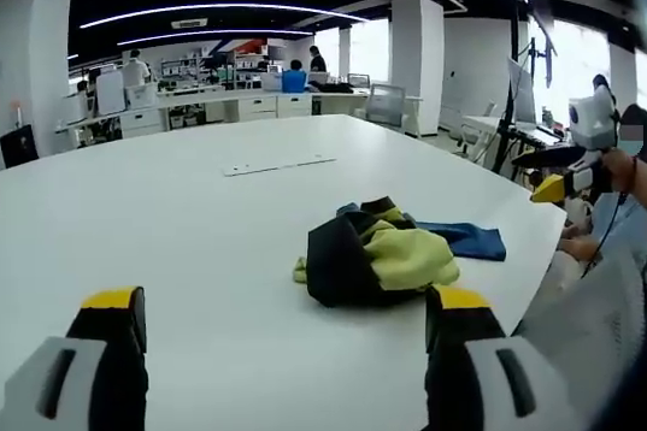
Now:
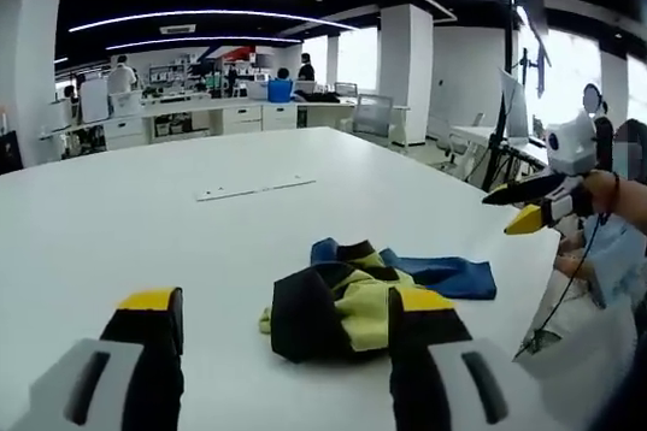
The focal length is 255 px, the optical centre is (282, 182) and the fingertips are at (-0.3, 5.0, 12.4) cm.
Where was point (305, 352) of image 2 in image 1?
[338, 297]
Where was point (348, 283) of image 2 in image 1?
[374, 230]
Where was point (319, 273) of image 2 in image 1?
[349, 220]
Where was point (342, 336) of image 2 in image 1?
[372, 276]
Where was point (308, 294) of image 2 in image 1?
[339, 241]
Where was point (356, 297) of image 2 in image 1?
[382, 241]
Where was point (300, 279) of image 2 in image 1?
[332, 227]
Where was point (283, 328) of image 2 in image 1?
[318, 274]
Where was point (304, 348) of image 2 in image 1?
[337, 291]
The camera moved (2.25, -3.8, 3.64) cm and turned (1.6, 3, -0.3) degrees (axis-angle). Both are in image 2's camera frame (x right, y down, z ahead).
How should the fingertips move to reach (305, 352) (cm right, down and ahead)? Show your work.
Match in image 1: (338, 297)
Lens distortion: too large to triangulate
Depth by eye ≈ 20.1 cm
Right of the camera ≈ 2.2 cm
Down from the camera ≈ 16.0 cm
Offset = (right, down, depth) - fingertips = (2.2, 16.0, 20.1) - (-0.3, 5.0, 12.4) = (2.5, 11.0, 7.7) cm
Between the fingers? no
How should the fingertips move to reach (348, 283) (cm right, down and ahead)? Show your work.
Match in image 1: (374, 230)
Lens distortion: too large to triangulate
Depth by eye ≈ 23.5 cm
Right of the camera ≈ 6.7 cm
Down from the camera ≈ 10.1 cm
Offset = (right, down, depth) - fingertips = (6.7, 10.1, 23.5) - (-0.3, 5.0, 12.4) = (7.0, 5.1, 11.1) cm
Between the fingers? no
